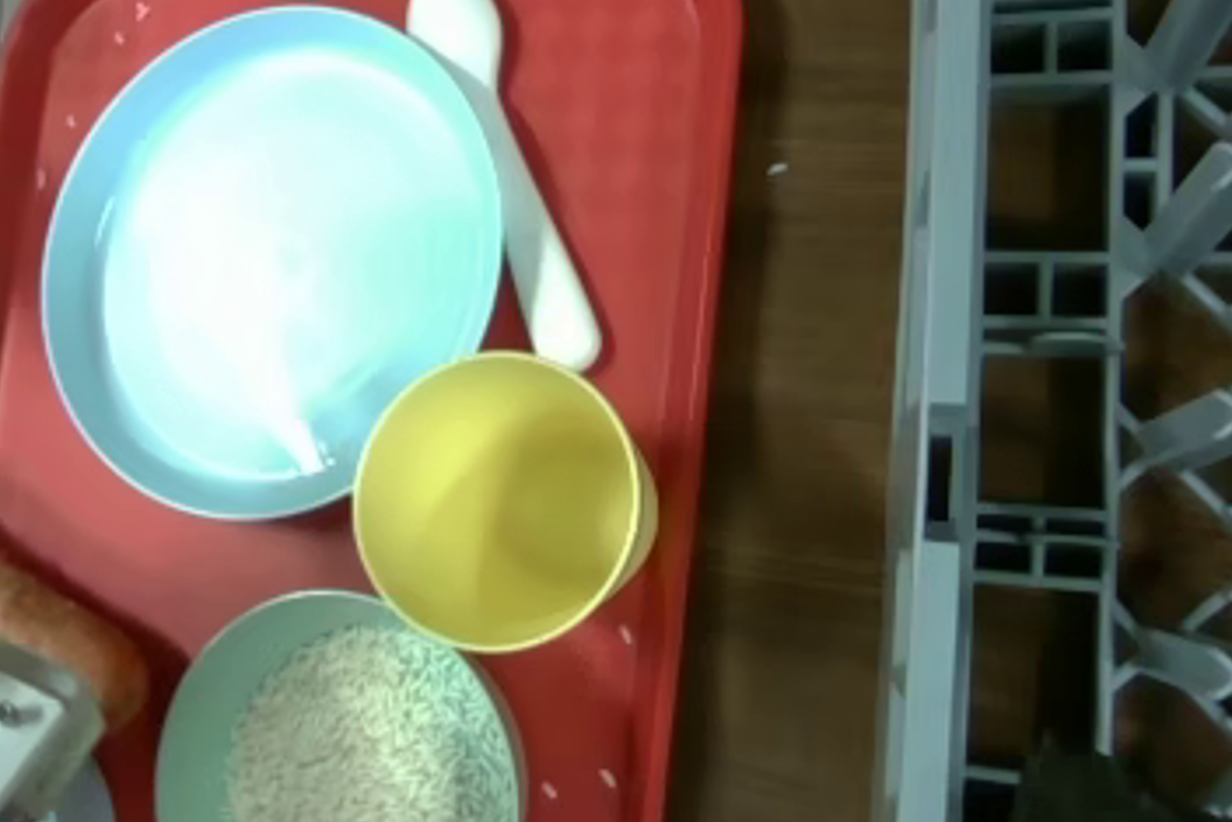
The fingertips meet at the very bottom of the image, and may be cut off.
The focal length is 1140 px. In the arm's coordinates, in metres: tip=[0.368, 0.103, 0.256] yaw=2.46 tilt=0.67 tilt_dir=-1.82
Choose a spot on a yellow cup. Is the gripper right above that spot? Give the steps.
Yellow cup: pixel (502, 505)
Where the gripper would land: (755, 635)
Gap right in the picture ~ -0.076 m
Gap up in the picture ~ 0.039 m
Picture right, in the arm's axes = (cos(yaw), sin(yaw)) = (cos(2.46), sin(2.46)) = (-0.777, 0.630)
Picture up, in the arm's axes = (-sin(yaw), cos(yaw)) = (-0.630, -0.777)
Move = gap right * picture right + gap up * picture up = -0.076 * (-0.777, 0.630) + 0.039 * (-0.630, -0.777) = (0.034, -0.078) m
Target = tip + move = (0.368, 0.103) + (0.034, -0.078) = (0.402, 0.025) m
Length of the move = sqrt(0.034**2 + (-0.078)**2) = 0.085 m
Lined up (within 0.02 m)? 0.085 >= 0.02, so no
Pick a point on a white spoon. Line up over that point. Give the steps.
White spoon: pixel (456, 12)
Where the gripper would land: (755, 635)
Gap right in the picture ~ -0.092 m
Gap up in the picture ~ 0.211 m
Picture right, in the arm's axes = (cos(yaw), sin(yaw)) = (cos(2.46), sin(2.46)) = (-0.777, 0.630)
Picture up, in the arm's axes = (-sin(yaw), cos(yaw)) = (-0.630, -0.777)
Move = gap right * picture right + gap up * picture up = -0.092 * (-0.777, 0.630) + 0.211 * (-0.630, -0.777) = (-0.061, -0.222) m
Target = tip + move = (0.368, 0.103) + (-0.061, -0.222) = (0.307, -0.119) m
Length of the move = sqrt((-0.061)**2 + (-0.222)**2) = 0.230 m
Lined up before moving (within 0.02 m)? 0.230 >= 0.02, so no
